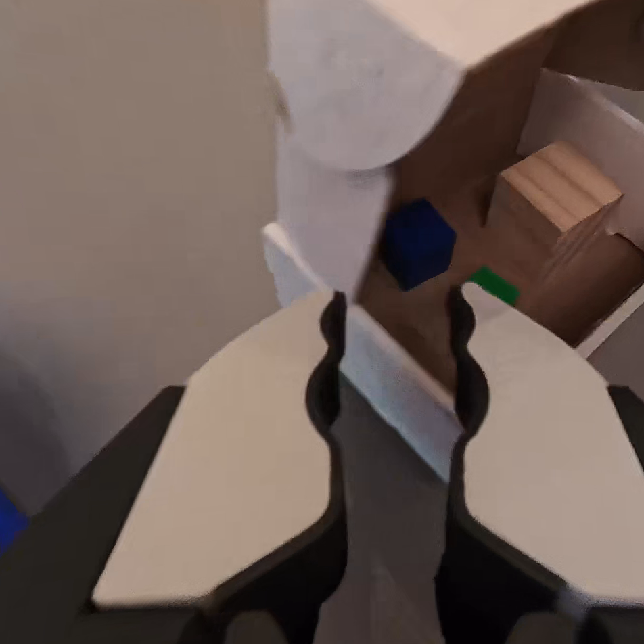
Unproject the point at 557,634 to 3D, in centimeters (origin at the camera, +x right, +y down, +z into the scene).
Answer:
(2.5, 3.3, 5.4)

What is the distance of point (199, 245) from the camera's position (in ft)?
0.881

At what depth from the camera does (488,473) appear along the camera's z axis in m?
0.074

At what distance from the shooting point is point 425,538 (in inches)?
7.77

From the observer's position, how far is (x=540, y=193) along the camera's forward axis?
0.194 metres

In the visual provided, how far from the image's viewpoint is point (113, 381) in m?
0.239

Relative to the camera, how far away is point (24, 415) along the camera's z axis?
0.236 meters

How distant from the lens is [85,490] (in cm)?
8.0

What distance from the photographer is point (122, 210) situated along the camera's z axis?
0.282m

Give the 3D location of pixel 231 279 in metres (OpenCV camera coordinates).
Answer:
(-0.038, -0.019, 0.259)

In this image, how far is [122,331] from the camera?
250mm

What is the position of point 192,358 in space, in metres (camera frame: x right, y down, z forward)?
(-0.052, 0.016, 0.241)
